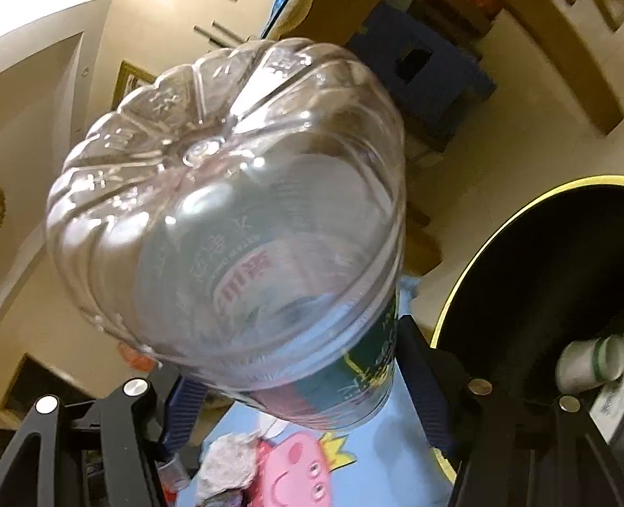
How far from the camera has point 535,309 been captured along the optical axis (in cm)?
26.7

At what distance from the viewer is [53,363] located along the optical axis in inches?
100.79

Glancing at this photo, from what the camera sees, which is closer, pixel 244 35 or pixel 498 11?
pixel 498 11

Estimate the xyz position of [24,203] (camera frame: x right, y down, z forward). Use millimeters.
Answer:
(-2942, -471, 2381)

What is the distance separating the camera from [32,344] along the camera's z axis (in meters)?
2.497

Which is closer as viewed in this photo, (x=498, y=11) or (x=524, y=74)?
(x=524, y=74)

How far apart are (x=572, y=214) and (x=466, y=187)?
927mm

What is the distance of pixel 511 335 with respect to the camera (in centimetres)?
27.4

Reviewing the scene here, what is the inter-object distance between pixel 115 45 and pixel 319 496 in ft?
10.042

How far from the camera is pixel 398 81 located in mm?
1178

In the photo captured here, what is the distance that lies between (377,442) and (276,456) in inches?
6.56

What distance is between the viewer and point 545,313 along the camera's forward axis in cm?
26.7

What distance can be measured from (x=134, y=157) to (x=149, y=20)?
107.82 inches

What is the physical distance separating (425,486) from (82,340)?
381.7 centimetres

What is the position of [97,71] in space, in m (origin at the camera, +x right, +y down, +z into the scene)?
(-1.927, -1.607, 2.150)

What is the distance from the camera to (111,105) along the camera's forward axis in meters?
2.408

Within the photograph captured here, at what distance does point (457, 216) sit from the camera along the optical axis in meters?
1.034

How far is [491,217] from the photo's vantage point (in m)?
0.880

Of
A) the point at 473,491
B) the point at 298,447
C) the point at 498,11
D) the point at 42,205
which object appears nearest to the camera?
the point at 473,491

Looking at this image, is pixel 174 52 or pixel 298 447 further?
pixel 174 52

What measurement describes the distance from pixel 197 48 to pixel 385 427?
255.8cm

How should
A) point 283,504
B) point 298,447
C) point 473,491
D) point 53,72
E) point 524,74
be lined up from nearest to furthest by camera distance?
point 473,491 → point 283,504 → point 298,447 → point 524,74 → point 53,72

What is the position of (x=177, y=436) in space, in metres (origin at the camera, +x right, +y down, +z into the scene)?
(-0.034, 0.048, 0.071)
